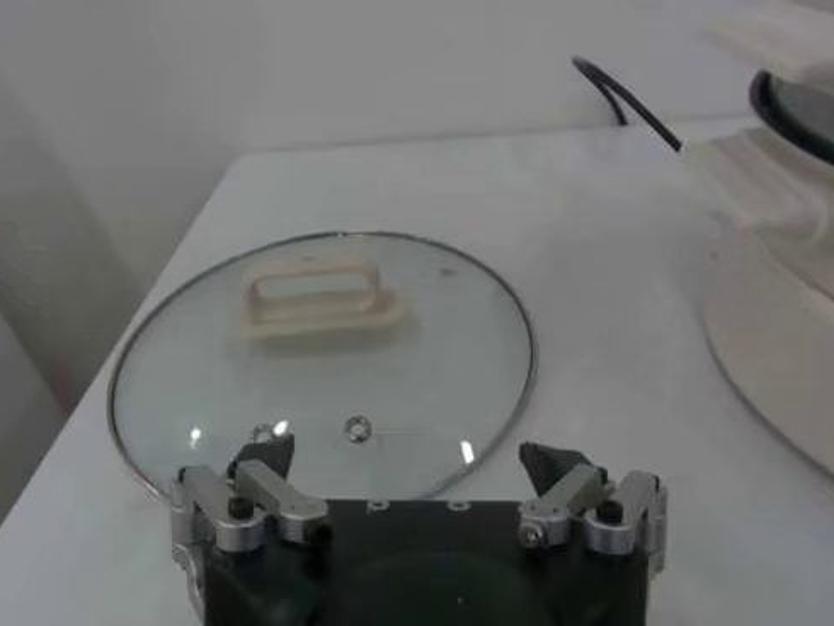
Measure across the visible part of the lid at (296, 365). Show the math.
Real span ≈ 27.4 cm
Endpoints: (118, 365), (533, 365)
Span in the image = 533 - 118 = 415 px
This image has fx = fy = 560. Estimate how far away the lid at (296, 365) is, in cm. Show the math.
Distance from the camera = focal length · real span / span in the image = 560 · 27.4 / 415 = 37.0 cm
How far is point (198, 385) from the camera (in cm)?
35.5
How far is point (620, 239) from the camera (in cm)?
45.3
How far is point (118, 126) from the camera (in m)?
0.640
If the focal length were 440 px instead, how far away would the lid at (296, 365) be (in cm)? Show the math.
Distance from the camera = focal length · real span / span in the image = 440 · 27.4 / 415 = 29.1 cm
